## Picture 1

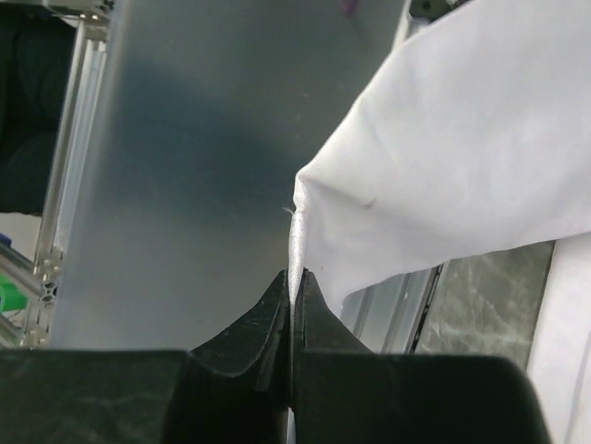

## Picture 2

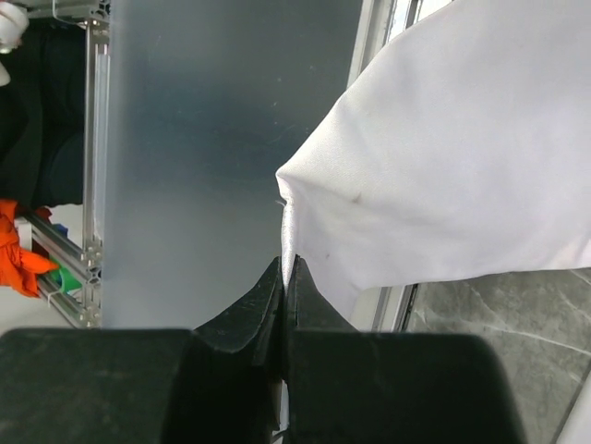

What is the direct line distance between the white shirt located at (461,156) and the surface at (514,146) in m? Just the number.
0.039
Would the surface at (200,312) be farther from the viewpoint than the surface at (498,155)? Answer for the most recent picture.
Yes.
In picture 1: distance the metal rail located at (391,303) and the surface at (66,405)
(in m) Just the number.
0.327
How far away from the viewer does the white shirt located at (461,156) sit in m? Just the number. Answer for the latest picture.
0.203
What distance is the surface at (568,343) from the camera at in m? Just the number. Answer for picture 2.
0.227
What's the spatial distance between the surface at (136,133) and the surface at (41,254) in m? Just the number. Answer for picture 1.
0.274
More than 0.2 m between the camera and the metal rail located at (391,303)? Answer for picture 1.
Yes.
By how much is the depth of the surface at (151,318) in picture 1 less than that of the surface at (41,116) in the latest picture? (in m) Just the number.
0.192
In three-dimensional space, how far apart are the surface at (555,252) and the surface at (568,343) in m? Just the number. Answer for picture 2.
0.059
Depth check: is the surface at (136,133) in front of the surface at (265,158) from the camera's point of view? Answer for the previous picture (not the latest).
No.
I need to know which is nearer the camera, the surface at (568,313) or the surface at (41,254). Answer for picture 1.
surface at (568,313)
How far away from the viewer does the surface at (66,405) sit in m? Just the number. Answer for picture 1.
0.032
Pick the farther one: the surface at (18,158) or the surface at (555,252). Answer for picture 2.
surface at (18,158)
